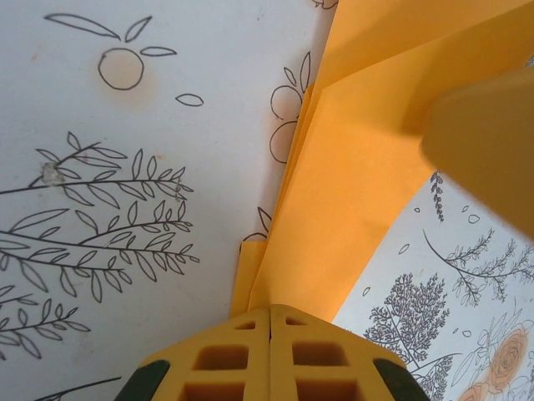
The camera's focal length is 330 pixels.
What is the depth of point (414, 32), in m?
0.092
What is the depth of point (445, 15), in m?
0.095
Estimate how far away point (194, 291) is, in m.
0.082
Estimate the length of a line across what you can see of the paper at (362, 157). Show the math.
Real span ≈ 8.6 cm
Edge pixels: (249, 307), (456, 33)
Apparent span = √((456 − 249)² + (307 − 33)²) = 343 px
